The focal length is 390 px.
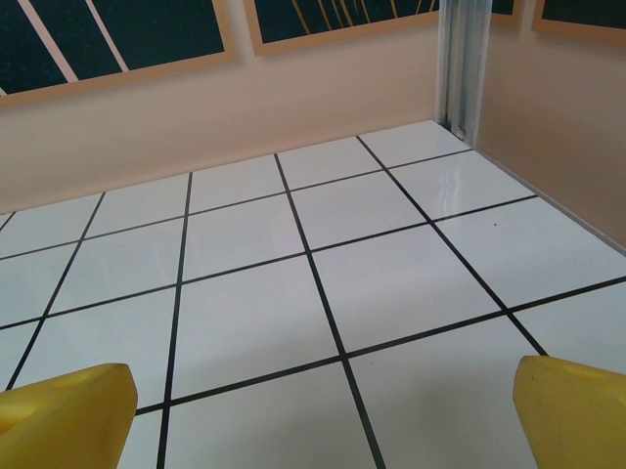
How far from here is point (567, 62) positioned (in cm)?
33.5

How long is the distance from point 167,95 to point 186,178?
0.09m

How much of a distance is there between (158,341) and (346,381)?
4.89 inches

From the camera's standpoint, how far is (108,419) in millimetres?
84

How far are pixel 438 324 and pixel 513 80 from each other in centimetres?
31.1

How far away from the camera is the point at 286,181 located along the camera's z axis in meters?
0.40

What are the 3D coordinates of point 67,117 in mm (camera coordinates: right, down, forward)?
(-268, -133, 420)

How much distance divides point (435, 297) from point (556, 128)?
233 millimetres

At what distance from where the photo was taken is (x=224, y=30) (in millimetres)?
408

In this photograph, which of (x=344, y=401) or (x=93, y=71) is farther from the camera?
(x=93, y=71)

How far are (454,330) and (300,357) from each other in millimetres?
89

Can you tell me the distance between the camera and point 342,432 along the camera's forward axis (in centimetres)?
18.4

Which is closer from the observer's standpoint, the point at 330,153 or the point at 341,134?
the point at 330,153

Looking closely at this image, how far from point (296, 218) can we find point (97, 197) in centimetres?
24.6

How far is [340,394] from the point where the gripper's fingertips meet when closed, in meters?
0.12

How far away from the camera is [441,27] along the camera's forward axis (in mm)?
447

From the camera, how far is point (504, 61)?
41.2 centimetres

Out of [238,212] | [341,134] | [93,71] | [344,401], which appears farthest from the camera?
[341,134]

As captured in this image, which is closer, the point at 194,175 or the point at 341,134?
the point at 194,175

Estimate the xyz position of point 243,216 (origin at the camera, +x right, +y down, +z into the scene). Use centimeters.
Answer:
(-6.4, -2.0, 35.4)

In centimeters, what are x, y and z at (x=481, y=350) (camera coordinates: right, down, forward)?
(9.2, 6.1, 20.9)

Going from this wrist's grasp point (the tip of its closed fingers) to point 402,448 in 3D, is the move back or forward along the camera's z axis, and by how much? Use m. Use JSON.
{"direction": "forward", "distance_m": 0.081}

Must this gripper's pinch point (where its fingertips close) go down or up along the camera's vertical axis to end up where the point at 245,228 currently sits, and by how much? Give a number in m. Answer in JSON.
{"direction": "up", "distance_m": 0.043}

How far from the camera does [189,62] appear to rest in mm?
416

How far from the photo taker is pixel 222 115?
1.476 feet

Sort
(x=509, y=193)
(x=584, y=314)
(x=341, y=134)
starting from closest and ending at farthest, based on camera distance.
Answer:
(x=584, y=314), (x=509, y=193), (x=341, y=134)

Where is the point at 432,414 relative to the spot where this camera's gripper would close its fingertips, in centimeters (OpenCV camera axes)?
(5.6, 5.0, 9.1)
